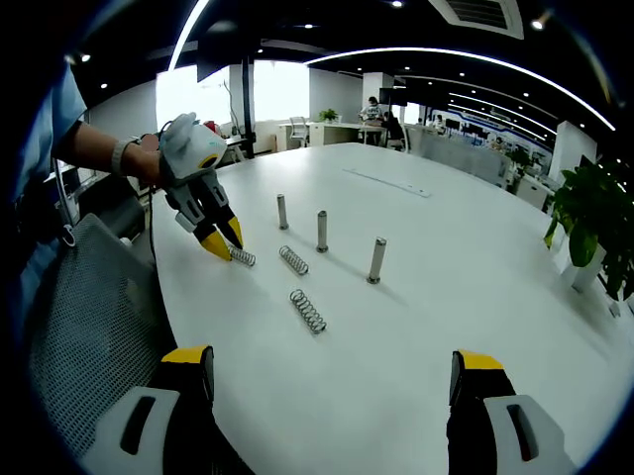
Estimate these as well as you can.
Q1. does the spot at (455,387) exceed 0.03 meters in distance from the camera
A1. yes

